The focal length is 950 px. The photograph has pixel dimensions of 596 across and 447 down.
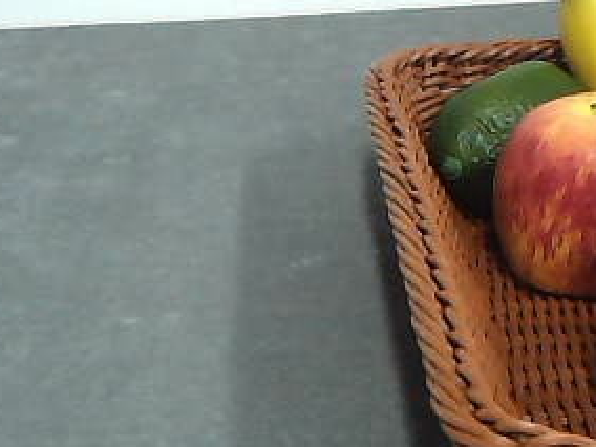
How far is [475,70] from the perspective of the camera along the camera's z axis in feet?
1.47

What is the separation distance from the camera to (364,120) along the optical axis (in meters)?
0.54

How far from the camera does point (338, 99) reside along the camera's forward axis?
0.57 metres

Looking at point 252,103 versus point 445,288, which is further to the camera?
point 252,103

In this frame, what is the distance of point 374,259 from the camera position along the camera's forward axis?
0.41 m

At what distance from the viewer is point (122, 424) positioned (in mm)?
316

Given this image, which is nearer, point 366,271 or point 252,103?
point 366,271

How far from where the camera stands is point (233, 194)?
467 millimetres

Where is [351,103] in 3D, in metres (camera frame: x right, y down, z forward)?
(0.031, -0.070, 0.567)

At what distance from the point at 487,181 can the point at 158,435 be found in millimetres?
168

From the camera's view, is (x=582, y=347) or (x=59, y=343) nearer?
(x=582, y=347)

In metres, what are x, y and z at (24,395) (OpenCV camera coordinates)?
(-0.097, 0.061, 0.331)

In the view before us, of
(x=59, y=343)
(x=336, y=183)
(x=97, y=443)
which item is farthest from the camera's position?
(x=336, y=183)

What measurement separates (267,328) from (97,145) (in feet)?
0.67

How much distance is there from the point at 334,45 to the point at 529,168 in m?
0.35

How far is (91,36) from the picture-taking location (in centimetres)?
70.1

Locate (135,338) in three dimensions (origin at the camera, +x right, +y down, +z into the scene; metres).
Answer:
(-0.062, 0.044, 0.360)

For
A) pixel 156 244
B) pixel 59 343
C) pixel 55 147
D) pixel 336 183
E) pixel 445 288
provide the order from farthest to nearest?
pixel 55 147 > pixel 336 183 > pixel 156 244 > pixel 59 343 > pixel 445 288

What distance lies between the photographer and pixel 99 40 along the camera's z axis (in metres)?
0.69

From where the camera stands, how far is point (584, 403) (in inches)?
11.91

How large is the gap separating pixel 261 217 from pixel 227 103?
0.492ft

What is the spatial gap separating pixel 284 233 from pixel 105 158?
130mm

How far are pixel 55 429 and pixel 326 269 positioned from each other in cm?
13.6
